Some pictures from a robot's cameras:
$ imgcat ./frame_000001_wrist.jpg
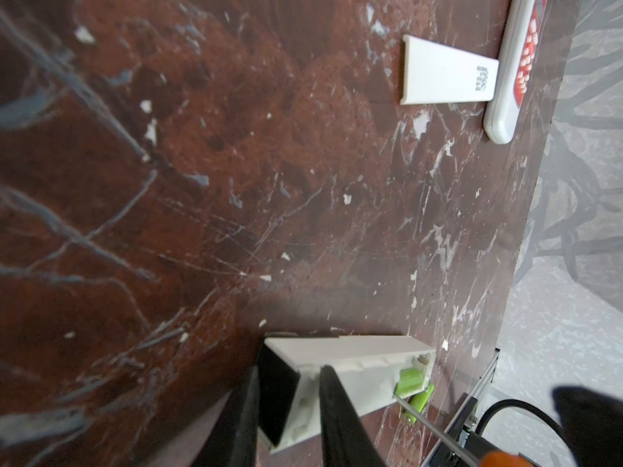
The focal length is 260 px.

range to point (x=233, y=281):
9cm
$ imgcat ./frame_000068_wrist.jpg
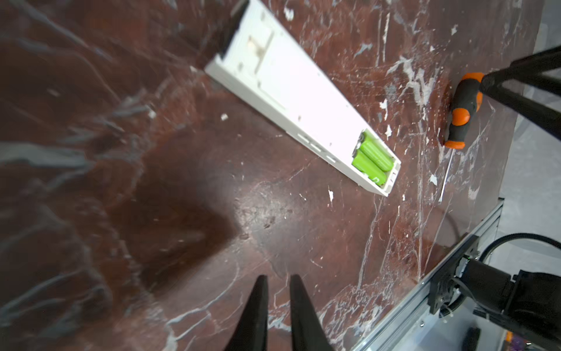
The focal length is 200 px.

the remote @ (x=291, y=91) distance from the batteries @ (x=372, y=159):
8cm
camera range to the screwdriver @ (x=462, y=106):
22cm
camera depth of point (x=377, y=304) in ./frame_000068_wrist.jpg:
23cm
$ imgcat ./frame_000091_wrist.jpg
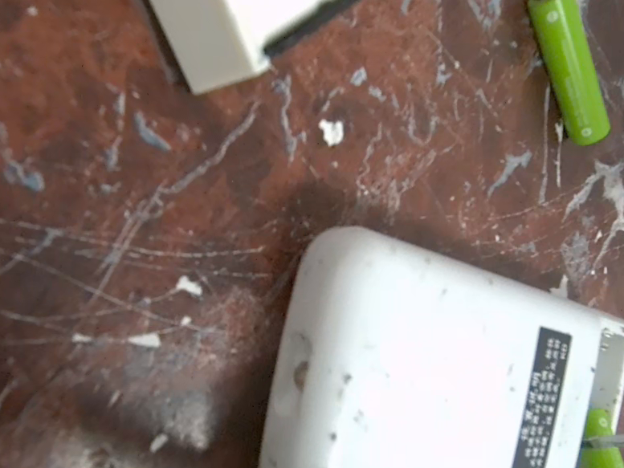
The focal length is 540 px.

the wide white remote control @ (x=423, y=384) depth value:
10cm
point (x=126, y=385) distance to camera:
8cm
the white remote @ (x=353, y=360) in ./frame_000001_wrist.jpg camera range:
12cm
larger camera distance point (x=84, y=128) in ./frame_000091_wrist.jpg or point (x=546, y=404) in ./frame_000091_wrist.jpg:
Point (x=546, y=404) in ./frame_000091_wrist.jpg
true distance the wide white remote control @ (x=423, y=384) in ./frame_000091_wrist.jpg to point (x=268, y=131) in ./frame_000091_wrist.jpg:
5cm
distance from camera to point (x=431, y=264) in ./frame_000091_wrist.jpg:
11cm
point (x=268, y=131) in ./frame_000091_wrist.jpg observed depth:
10cm
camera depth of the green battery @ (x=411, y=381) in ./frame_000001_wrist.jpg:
16cm
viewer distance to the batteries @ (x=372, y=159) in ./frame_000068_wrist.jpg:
14cm
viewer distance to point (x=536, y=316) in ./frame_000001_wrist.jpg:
62cm
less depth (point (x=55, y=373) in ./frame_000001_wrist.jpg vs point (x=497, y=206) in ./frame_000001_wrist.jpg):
Point (x=55, y=373) in ./frame_000001_wrist.jpg
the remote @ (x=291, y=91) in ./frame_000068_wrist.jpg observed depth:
9cm
